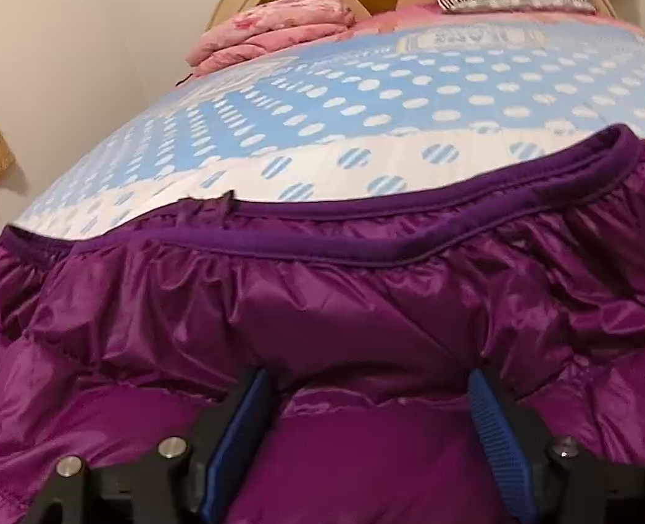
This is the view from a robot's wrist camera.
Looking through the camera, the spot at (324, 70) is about 0.63 m away.
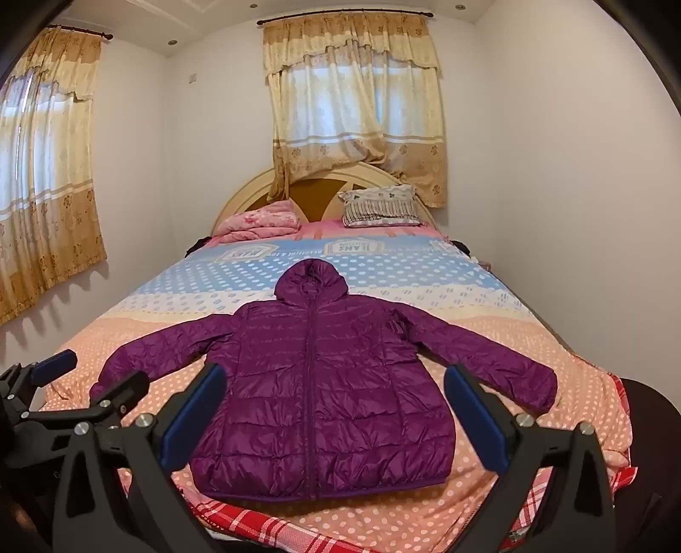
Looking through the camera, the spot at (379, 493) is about 0.28 m away.
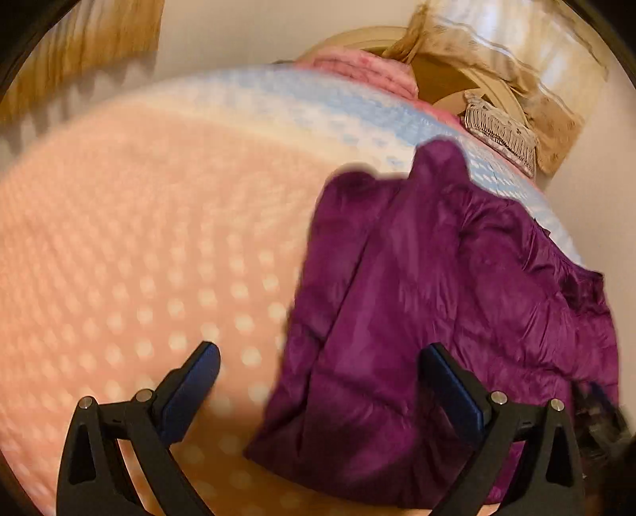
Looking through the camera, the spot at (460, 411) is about 0.07 m away.
